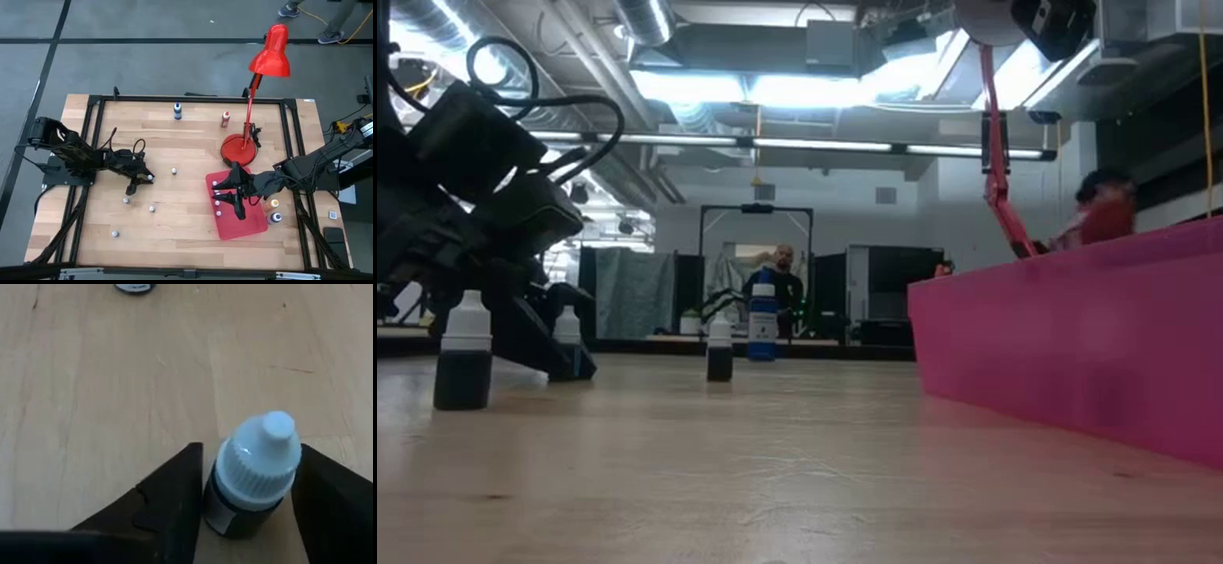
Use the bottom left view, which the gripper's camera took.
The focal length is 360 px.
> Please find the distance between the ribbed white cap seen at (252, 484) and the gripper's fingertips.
Something like 0.043 m.
